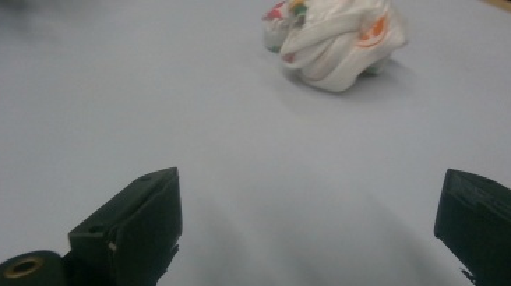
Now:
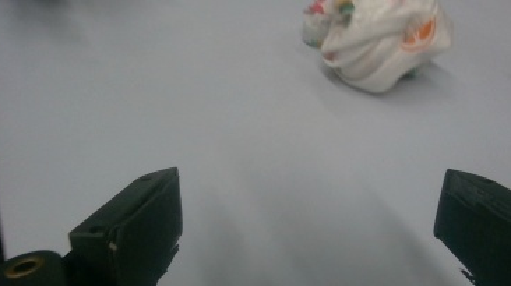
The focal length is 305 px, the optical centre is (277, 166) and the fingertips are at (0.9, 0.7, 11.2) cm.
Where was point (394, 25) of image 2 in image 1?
[347, 24]
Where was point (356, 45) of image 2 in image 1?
[312, 45]
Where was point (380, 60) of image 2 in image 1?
[337, 59]
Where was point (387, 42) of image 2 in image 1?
[342, 40]
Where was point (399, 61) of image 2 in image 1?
[356, 58]
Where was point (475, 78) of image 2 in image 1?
[434, 73]
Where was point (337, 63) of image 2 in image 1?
[296, 64]
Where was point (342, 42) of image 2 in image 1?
[298, 43]
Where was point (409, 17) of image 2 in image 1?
[361, 15]
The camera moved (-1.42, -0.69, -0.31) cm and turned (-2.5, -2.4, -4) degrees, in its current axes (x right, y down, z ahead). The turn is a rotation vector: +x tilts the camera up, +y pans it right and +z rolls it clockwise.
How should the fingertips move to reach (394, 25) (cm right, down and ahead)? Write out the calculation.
Same point in image 1: (347, 24)
Lens distortion: small
Without the rotation = (347, 24) rotated by (2.5, 2.4, 4) degrees = (373, 12)
Parallax in x = 373 - 394 = -21 px
Pixels from centre = 373 - 277 = 96 px
Depth = (focal length · move right - pixels from centre · move ahead) / parallax = (305 · (-1.42) - 96 · (-0.31)) / (-21) = (-433.1 - (-29.76)) / (-21) = -403.34 / (-21) = 19.2 cm
Right of the camera = (x - centre x) · depth / focal length = (394 - 277) · 19.2 / 305 = 7.4 cm
Down from the camera = (y - centre y) · depth / focal length = (25 - 166) · 19.2 / 305 = -8.9 cm
From the fingertips = (right, down, depth) - fingertips = (7.4, -8.9, 19.2) - (0.9, 0.7, 11.2) = (6.5, -9.6, 8.0) cm
Would closing now pinch that exact spot? no
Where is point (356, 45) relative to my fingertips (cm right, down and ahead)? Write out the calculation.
Same point in image 1: (312, 45)
Lens distortion: small
Without the rotation = (312, 45) rotated by (2.5, 2.4, 4) degrees = (335, 32)
Parallax in x = 335 - 356 = -21 px
Pixels from centre = 335 - 277 = 58 px
Depth = (focal length · move right - pixels from centre · move ahead) / parallax = (305 · (-1.42) - 58 · (-0.31)) / (-21) = (-433.1 - (-17.98)) / (-21) = -415.12 / (-21) = 19.8 cm
Right of the camera ≈ 5.2 cm
Down from the camera ≈ -8.0 cm
From the fingertips = (right, down, depth) - fingertips = (5.2, -8.0, 19.8) - (0.9, 0.7, 11.2) = (4.3, -8.7, 8.6) cm
Would closing now pinch that exact spot? no
